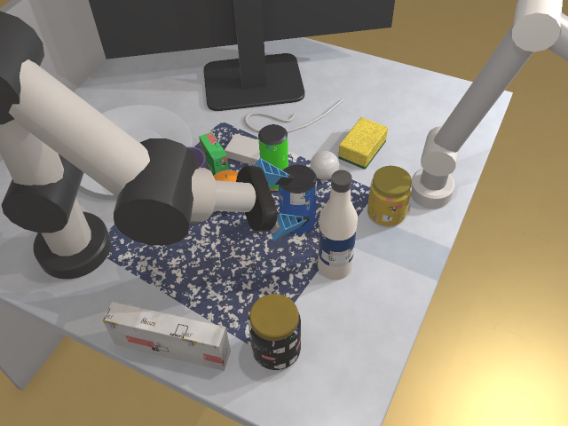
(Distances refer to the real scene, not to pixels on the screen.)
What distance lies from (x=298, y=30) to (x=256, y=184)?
0.527 m

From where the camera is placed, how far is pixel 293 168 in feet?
3.482

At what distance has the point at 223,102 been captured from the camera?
1.343 metres

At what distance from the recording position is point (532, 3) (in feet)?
2.727

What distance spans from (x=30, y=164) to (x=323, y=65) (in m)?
0.769

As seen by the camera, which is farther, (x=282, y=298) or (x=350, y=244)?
(x=350, y=244)

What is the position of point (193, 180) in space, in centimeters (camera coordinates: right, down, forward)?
(-12.3, -4.4, 82.8)

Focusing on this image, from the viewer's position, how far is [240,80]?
139.0 centimetres

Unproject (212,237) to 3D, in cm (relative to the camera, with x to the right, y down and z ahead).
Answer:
(-13.2, 4.5, 112.3)

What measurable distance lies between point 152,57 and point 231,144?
388mm

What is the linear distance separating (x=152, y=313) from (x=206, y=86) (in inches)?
24.80

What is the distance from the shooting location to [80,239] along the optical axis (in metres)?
1.049

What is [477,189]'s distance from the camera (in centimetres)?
200.9

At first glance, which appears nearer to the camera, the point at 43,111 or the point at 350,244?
the point at 43,111

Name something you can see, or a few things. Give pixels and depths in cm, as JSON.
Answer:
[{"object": "bottle", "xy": [337, 229], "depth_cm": 95.0}, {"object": "box", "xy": [168, 335], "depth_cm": 90.8}, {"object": "monitor", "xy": [233, 27], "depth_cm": 127.3}]

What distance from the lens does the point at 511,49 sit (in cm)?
87.6

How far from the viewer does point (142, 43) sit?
1270 millimetres

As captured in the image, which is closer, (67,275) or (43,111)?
(43,111)
